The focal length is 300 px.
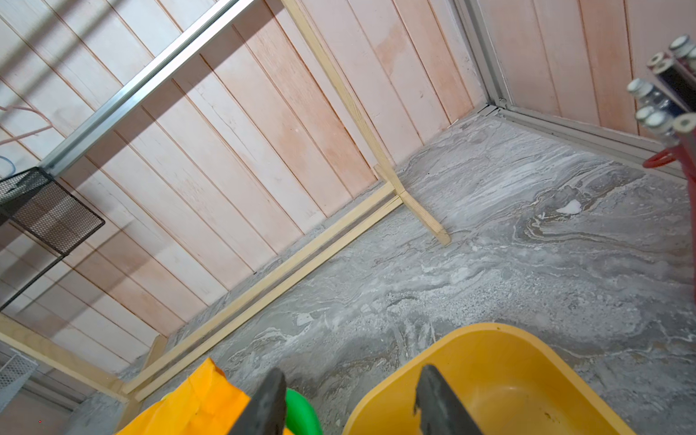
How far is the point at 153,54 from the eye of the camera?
0.518 meters

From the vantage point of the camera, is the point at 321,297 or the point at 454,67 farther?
the point at 454,67

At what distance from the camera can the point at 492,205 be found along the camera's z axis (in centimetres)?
38.4

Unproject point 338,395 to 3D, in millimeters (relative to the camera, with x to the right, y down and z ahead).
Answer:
(-10, 179, 330)

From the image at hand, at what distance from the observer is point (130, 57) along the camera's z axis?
515mm

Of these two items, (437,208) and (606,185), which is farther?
(437,208)

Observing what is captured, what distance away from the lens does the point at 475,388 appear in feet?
0.794

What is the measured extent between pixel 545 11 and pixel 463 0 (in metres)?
0.154

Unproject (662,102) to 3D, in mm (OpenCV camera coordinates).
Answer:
(143, -49, 134)

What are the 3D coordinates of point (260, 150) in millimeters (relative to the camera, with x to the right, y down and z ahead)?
(-174, -124, 605)

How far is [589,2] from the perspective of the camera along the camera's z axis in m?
0.332

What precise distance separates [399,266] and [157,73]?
48.3 centimetres

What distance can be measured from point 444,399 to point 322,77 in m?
0.571

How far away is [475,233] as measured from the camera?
0.370 m

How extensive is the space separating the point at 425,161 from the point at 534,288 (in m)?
0.320

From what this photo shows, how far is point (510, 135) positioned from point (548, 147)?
0.074m

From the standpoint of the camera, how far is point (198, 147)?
58.7 cm

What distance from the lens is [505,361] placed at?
0.220 metres

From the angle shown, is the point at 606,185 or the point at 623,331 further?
the point at 606,185

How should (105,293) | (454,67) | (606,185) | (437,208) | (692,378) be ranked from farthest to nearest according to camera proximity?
1. (105,293)
2. (454,67)
3. (437,208)
4. (606,185)
5. (692,378)

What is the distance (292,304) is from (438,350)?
32.1 cm

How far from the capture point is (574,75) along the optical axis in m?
0.406

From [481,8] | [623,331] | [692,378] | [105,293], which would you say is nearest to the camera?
[692,378]
